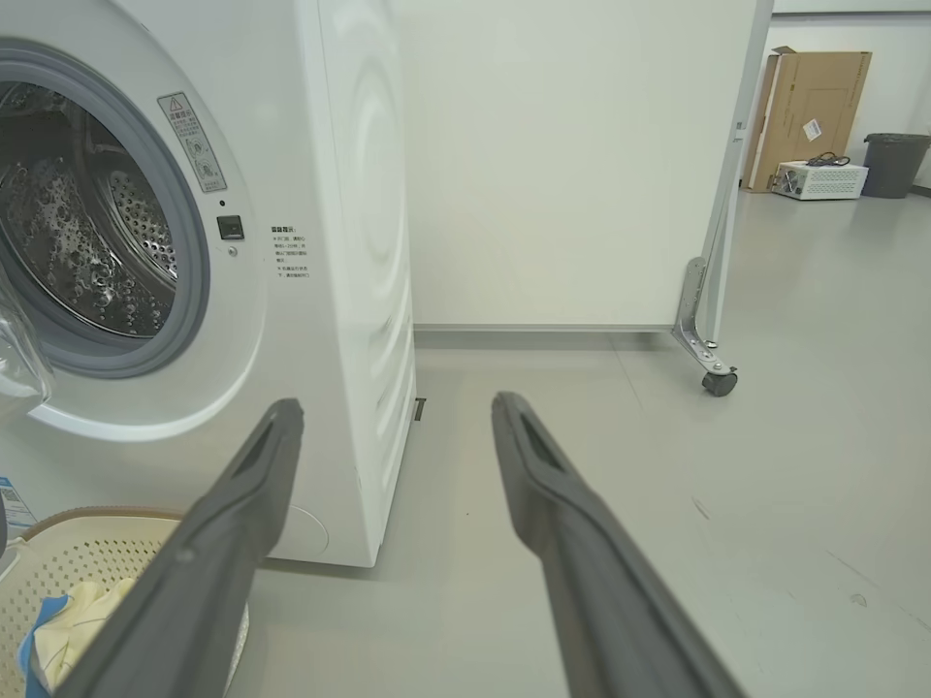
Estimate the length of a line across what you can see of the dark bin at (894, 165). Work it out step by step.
Real span ≈ 25.5 cm
Edge pixels: (863, 163), (919, 167)
Span in pixels = √((919 − 863)² + (167 − 163)²) = 56 px
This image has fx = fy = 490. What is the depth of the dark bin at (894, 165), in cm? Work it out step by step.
Distance from the camera = focal length × real span ÷ span in pixels = 490 × 25.5 ÷ 56 = 223.1 cm
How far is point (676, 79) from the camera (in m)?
0.86
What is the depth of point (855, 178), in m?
2.29
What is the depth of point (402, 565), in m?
0.65
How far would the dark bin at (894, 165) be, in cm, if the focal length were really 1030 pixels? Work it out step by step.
Distance from the camera = focal length × real span ÷ span in pixels = 1030 × 25.5 ÷ 56 = 469.0 cm
